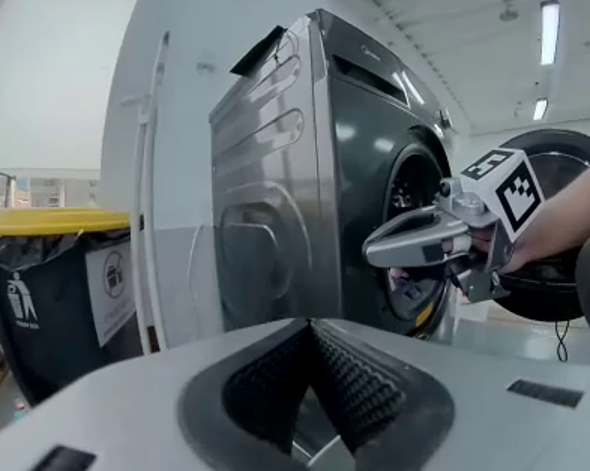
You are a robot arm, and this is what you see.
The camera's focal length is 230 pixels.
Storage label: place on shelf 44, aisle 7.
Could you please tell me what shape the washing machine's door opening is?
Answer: The door opening is round.
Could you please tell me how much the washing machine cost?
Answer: Sorry, the photo can't show that.
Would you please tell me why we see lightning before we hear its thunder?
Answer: Light travels much faster than sound, so the flash reaches us first.
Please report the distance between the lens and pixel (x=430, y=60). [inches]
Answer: roughly 85.3 inches
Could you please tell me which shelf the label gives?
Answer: Shelf 44.
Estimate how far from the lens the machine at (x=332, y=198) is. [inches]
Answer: roughly 10.5 inches
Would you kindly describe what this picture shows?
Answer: A hand holds a gripper with black-and-white markers at the open door of a dark front-loading washing machine, with a yellow-topped black bin to the left and another gripper's jaws in the foreground.
